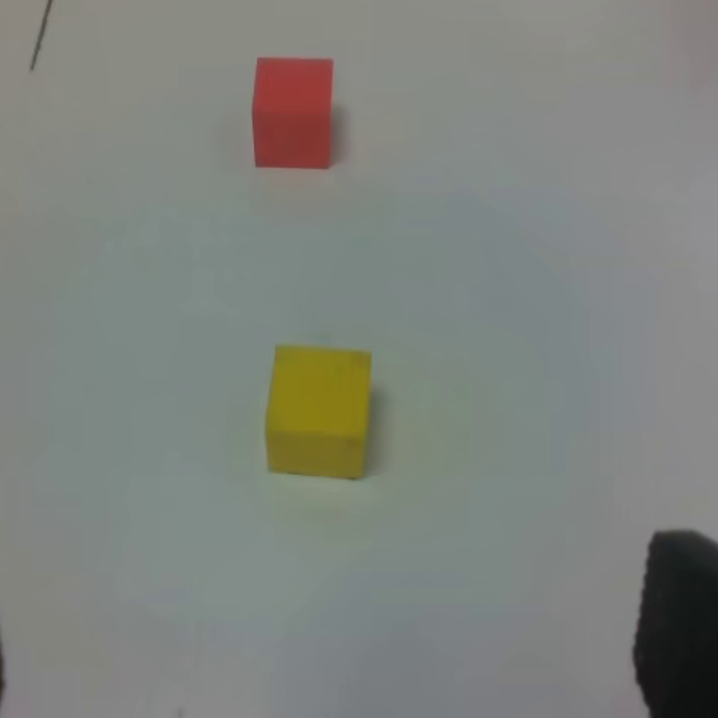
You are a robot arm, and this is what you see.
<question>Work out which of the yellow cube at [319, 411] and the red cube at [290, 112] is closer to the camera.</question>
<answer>The yellow cube.</answer>
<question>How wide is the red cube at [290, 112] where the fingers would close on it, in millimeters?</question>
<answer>Around 40 mm.</answer>
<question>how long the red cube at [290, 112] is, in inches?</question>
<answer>Around 2.2 in.</answer>
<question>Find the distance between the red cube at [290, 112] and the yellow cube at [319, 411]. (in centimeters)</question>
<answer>Around 18.0 cm.</answer>
